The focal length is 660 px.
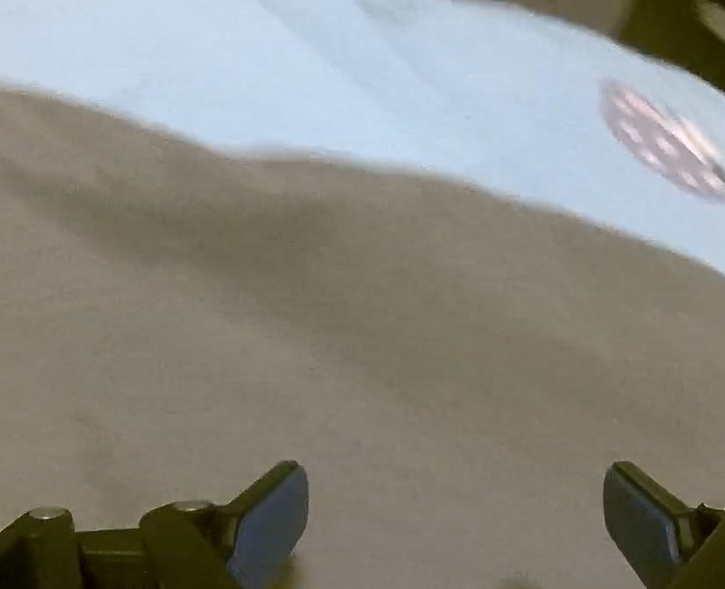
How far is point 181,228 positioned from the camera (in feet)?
0.905

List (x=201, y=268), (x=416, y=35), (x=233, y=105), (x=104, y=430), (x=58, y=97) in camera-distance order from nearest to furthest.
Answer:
(x=104, y=430) < (x=201, y=268) < (x=58, y=97) < (x=233, y=105) < (x=416, y=35)

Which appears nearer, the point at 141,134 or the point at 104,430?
the point at 104,430

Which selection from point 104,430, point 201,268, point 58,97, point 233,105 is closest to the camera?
point 104,430

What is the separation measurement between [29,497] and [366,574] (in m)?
0.120

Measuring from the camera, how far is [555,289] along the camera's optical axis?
283 millimetres

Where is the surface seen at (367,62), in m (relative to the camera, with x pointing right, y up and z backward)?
(0.000, 0.164, -0.449)

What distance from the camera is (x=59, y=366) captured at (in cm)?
23.4

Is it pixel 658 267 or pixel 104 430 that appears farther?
pixel 658 267

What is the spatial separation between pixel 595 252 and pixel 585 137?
20.6cm

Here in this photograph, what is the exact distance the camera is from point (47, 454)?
0.695ft

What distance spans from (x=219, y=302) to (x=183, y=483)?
0.078 meters

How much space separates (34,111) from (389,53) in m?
0.263

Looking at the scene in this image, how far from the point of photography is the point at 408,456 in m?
0.246

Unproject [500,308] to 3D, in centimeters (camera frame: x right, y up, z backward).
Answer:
(5.8, -0.6, -27.6)

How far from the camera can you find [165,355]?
0.816ft

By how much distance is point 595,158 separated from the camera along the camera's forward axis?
448 mm

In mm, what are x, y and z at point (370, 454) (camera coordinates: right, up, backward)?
(2, -60, -244)

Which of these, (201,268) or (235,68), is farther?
(235,68)

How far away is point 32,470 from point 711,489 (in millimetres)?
280

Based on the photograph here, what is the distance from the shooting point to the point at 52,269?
257 mm

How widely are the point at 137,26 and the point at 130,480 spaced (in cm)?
32.4

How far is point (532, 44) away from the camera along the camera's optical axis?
55.1cm
